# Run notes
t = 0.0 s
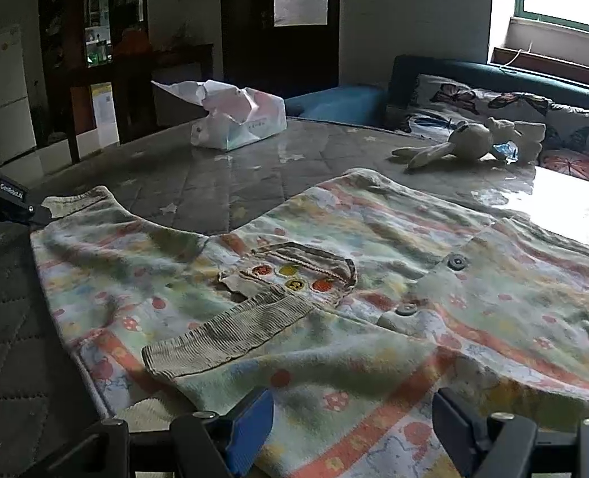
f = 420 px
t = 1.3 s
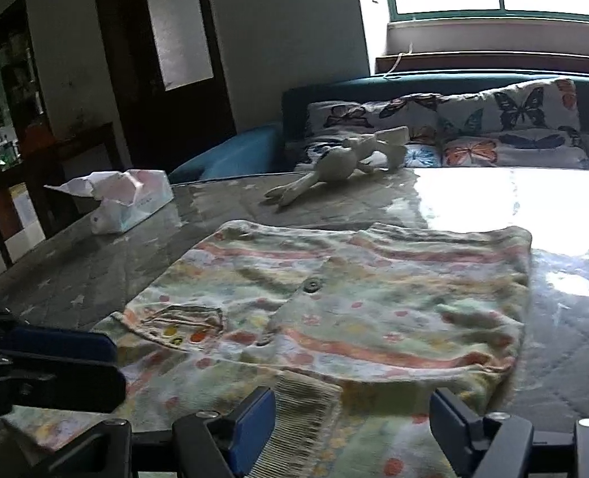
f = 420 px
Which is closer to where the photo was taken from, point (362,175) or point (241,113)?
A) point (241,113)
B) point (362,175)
B
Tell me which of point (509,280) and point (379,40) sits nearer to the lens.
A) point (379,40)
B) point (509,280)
B
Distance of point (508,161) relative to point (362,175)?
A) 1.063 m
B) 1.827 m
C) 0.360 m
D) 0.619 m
A
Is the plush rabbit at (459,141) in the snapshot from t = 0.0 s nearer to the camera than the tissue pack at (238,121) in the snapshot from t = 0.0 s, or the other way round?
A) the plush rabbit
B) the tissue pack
A
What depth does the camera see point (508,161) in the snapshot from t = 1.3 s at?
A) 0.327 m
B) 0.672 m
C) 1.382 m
C
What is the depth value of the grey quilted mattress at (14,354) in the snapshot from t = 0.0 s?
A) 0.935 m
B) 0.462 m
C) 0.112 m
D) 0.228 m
D
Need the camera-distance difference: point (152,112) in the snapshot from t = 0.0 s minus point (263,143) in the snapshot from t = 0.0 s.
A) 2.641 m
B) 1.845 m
A
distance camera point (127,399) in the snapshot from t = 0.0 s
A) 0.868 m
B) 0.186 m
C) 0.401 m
B
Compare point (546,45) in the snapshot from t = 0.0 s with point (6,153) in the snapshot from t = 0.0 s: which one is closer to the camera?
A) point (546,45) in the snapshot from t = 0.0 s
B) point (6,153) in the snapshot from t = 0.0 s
A
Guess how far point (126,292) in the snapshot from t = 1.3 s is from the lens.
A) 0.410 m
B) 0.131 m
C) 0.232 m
A
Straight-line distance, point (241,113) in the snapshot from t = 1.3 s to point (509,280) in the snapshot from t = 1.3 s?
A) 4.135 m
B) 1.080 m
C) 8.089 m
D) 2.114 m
D
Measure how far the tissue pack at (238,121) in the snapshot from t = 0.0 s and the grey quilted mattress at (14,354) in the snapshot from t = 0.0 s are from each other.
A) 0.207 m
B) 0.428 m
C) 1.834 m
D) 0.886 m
B
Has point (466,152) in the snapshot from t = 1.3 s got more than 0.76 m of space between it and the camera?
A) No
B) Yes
B
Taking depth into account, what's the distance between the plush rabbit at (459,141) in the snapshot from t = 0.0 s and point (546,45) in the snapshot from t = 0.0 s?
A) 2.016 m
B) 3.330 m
A
